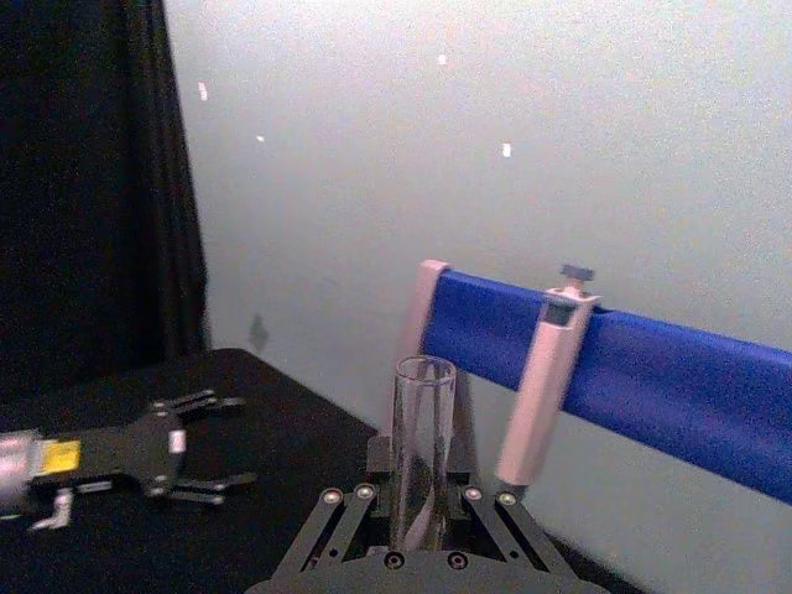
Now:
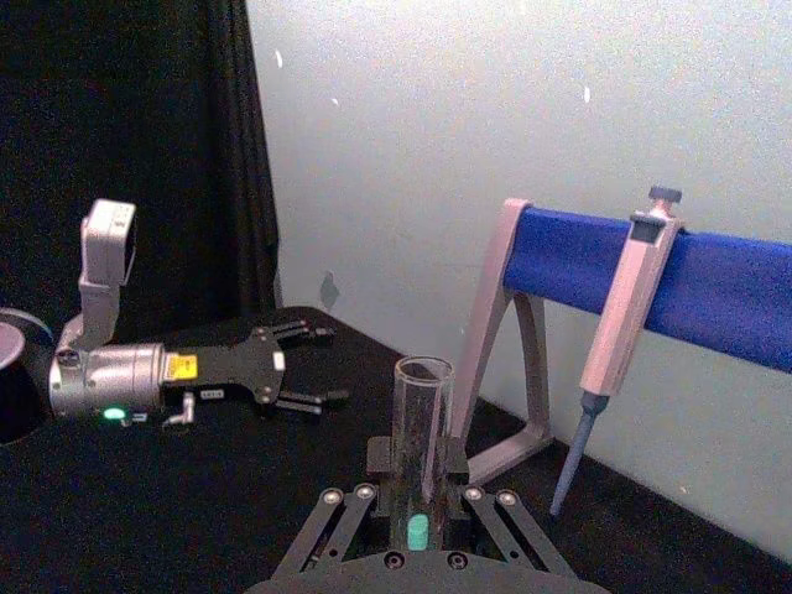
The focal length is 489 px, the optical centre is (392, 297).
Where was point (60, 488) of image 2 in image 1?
out of view
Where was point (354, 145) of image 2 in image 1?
[281, 185]
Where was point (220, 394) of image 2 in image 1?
[107, 485]
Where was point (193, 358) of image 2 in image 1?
[75, 444]
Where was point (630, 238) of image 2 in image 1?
[544, 320]
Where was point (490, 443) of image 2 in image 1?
hidden
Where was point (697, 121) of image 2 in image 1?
[613, 187]
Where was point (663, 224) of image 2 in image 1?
[576, 306]
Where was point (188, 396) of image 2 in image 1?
[63, 494]
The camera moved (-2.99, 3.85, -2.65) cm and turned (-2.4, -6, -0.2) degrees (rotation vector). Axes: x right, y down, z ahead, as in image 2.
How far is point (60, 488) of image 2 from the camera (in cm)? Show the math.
Match in image 1: out of view, so can't triangulate
Depth ≈ 45.7 cm
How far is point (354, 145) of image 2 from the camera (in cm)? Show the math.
Match in image 1: (281, 185)
Lens distortion: small
With the camera's turn undone = (281, 185) rotated by (2.4, 6, 0.2) degrees = (333, 165)
Shift in x = 333 − 354 = -21 px
Pixels from centre = 333 − 392 = -59 px
Depth = (focal length × move right − pixels from centre × move ahead) ÷ shift = (489 × (-2.99) − (-59) × (-2.65)) ÷ (-21) = (-1462.11 − 156.35) ÷ (-21) = -1618.46 ÷ (-21) = 77.1 cm
